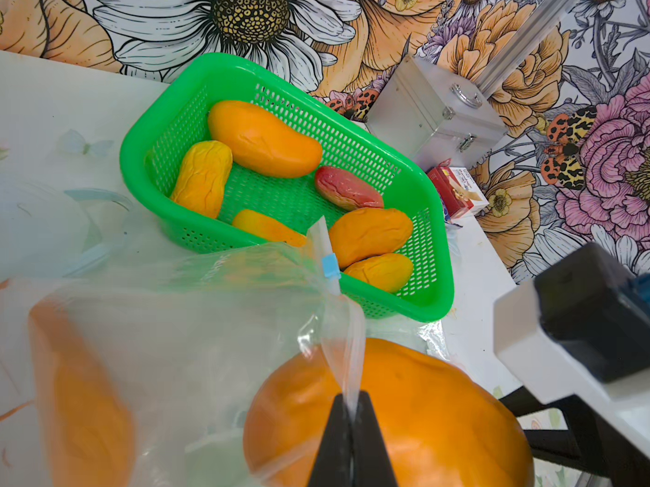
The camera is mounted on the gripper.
### Camera distance of the mango at [270, 148] (cm)?
40.9 cm

### Tell me if the mango at [270, 148] would slide into a 10 cm opening without touching the sides. Return a boolean.
true

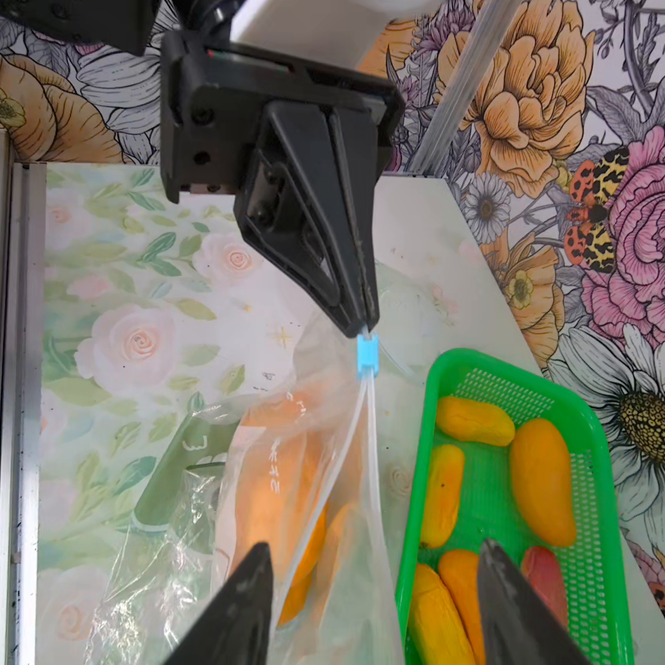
### Camera distance of the mango at [540, 457] (cm)?
51.3 cm

